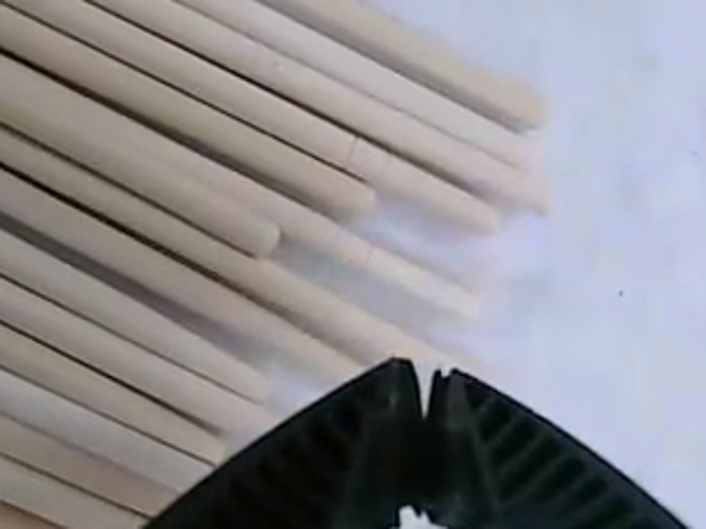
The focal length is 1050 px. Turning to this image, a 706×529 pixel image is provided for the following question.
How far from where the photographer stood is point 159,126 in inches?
6.95

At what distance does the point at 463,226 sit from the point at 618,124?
1.45 inches

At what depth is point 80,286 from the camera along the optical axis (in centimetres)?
17.0

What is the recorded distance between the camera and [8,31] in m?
0.17

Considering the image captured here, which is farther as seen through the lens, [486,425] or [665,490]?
[665,490]

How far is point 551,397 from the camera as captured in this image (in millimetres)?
186

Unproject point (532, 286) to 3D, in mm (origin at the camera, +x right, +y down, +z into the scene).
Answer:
(32, 4, 187)

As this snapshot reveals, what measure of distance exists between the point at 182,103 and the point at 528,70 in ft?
0.20

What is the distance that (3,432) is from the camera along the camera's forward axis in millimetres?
167

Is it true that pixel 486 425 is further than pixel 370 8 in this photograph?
No

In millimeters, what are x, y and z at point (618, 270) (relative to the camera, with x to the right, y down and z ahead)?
(49, 1, 190)

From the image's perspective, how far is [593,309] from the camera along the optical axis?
0.618 ft

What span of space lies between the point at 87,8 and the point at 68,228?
36 millimetres

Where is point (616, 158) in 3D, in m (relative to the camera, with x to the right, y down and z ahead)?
(0.049, -0.020, 0.191)

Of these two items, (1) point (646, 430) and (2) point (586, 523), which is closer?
(2) point (586, 523)

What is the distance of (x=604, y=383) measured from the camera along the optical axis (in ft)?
0.62

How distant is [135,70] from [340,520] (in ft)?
0.31

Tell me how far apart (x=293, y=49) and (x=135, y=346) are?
55 millimetres

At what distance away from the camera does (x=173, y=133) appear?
177 millimetres

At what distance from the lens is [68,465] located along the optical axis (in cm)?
16.7
